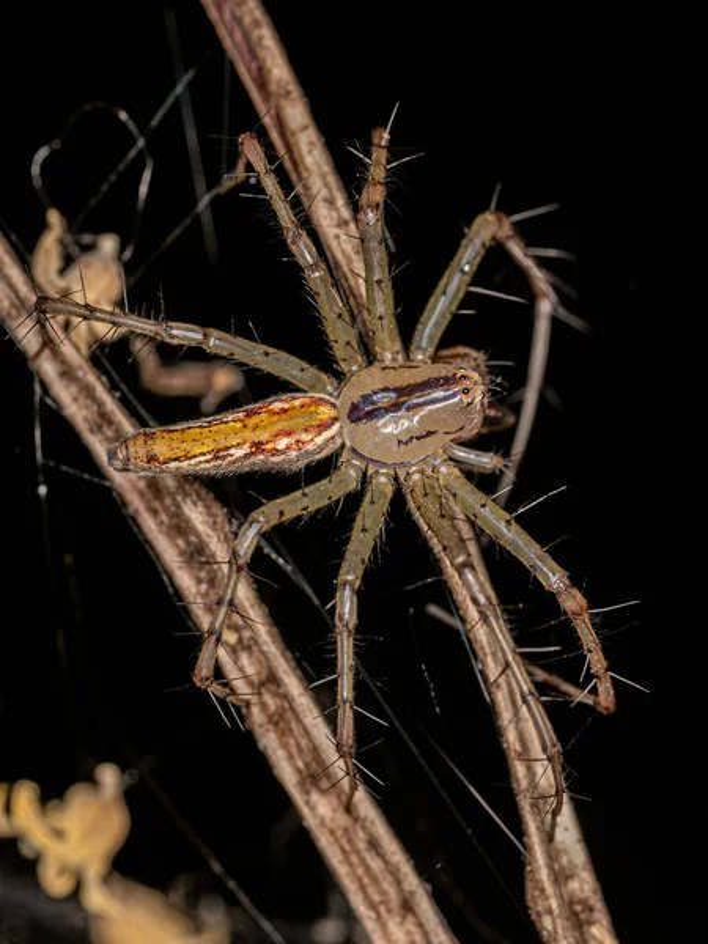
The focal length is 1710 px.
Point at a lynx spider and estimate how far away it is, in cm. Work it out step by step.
Position in the image: (368, 431)
Endpoints: (241, 139), (557, 809)
Apparent span = √((557 - 241)² + (809 - 139)²) = 741 px
True span ≈ 1.9 cm
Depth = focal length · true span / apparent span = 1710 · 1.9 / 741 = 4.4 cm
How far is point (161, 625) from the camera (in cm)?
5.0
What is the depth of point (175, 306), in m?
0.050
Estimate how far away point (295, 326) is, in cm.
4.8
